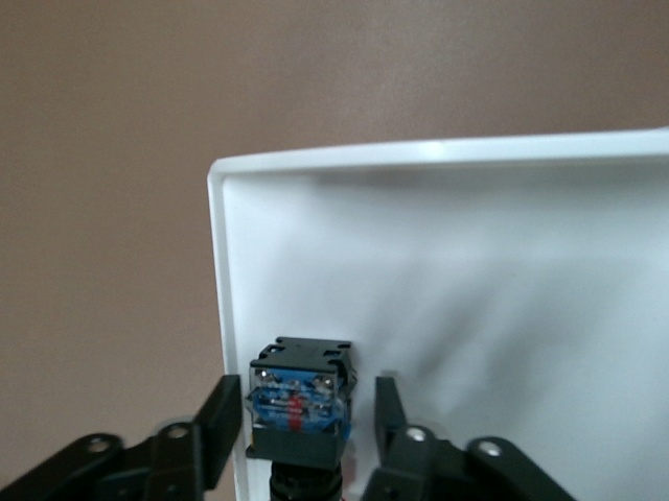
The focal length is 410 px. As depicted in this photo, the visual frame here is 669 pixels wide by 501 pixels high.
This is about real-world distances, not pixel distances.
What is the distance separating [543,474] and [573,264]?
83 mm

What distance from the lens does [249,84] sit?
0.297m

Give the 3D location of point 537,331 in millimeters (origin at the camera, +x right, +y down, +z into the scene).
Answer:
(80, 31, 159)

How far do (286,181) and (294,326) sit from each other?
0.063 meters

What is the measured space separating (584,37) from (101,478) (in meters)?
0.327

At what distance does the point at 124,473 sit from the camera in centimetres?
10.5

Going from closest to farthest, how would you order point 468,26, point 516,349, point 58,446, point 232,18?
point 516,349 → point 468,26 → point 232,18 → point 58,446

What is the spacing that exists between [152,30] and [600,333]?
1.133 feet

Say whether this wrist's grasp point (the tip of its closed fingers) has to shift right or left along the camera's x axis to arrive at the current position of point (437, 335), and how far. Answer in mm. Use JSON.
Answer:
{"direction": "right", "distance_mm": 52}

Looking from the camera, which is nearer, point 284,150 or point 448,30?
point 448,30

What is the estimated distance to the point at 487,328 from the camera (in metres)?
0.163

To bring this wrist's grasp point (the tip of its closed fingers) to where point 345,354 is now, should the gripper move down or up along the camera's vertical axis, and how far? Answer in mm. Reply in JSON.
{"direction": "up", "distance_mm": 18}

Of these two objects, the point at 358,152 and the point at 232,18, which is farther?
the point at 232,18

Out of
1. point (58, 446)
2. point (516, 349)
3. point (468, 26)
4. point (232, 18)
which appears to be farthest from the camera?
point (58, 446)

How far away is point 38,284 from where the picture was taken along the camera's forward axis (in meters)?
0.367

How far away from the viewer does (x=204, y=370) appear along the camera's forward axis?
1.153 feet

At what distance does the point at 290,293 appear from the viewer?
0.583ft

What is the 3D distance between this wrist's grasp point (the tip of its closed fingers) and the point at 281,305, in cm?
4.2

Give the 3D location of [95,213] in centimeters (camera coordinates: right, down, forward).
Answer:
(-20.5, -3.3, 34.1)

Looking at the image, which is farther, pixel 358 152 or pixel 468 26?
pixel 468 26

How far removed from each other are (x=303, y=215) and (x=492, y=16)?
201 millimetres

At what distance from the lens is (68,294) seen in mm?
363

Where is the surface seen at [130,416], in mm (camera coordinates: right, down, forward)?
(-195, 155, 377)

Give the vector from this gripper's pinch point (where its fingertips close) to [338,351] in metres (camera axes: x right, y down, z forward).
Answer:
(0.011, -0.019, 0.001)

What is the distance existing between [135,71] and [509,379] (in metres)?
0.331

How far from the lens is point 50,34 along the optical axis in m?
0.317

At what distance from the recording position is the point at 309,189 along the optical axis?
16.8cm
